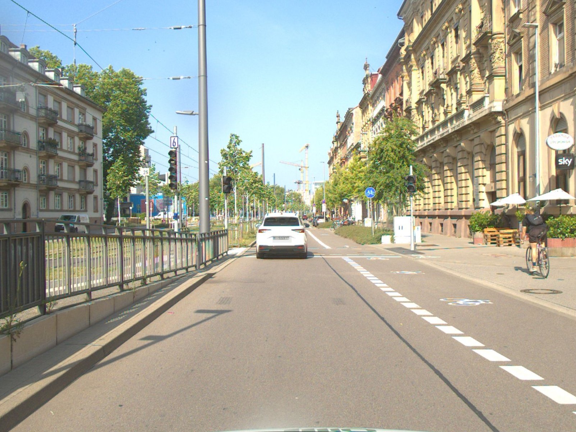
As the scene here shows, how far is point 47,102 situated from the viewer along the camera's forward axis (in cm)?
6024

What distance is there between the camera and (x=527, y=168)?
2567cm

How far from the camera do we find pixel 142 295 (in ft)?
31.6

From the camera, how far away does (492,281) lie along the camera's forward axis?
1287cm

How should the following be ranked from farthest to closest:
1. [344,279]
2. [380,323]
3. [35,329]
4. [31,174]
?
[31,174] > [344,279] > [380,323] > [35,329]

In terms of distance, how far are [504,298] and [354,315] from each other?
3382 mm

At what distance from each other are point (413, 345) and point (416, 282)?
245 inches

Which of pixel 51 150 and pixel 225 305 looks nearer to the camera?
pixel 225 305

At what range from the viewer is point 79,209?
68.4 m

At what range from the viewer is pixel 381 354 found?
6.46 meters

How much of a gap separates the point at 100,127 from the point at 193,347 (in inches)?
2947

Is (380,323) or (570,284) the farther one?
(570,284)

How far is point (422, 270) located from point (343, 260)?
4109 millimetres

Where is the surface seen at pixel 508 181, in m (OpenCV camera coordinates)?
(10.68, -1.57, 27.88)

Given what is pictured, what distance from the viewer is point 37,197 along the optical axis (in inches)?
2267

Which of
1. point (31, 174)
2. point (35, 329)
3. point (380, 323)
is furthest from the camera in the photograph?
point (31, 174)

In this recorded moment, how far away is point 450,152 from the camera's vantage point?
37.1 m

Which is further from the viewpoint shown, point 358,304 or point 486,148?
point 486,148

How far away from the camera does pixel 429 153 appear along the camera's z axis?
43519 millimetres

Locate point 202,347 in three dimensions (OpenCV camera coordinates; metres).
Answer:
(-0.99, 1.45, 6.79)

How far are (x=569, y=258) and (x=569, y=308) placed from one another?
9842 mm

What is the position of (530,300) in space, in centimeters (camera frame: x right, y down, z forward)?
(439, 145, 1047)

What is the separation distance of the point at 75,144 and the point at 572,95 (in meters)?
58.4
